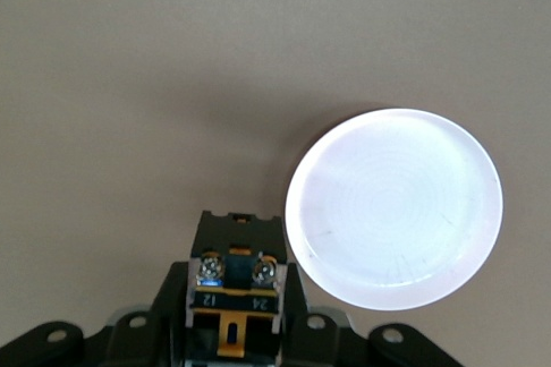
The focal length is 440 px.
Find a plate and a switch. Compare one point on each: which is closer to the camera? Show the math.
Plate: at (395, 210), depth ≈ 38.8 cm
Switch: at (235, 293), depth ≈ 12.4 cm
Depths: 12.4 < 38.8
Closer: switch
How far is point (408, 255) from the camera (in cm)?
39.5
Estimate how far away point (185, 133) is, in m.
0.388
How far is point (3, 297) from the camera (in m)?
0.429
